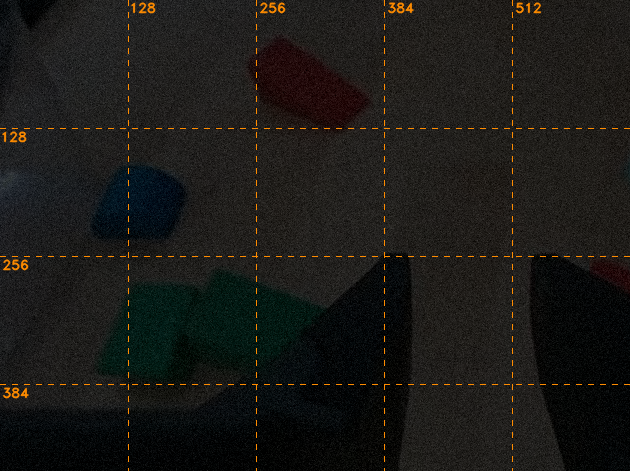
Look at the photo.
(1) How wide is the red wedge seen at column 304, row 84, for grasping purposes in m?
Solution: 0.033 m
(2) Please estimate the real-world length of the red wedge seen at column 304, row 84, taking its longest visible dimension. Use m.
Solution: 0.065 m
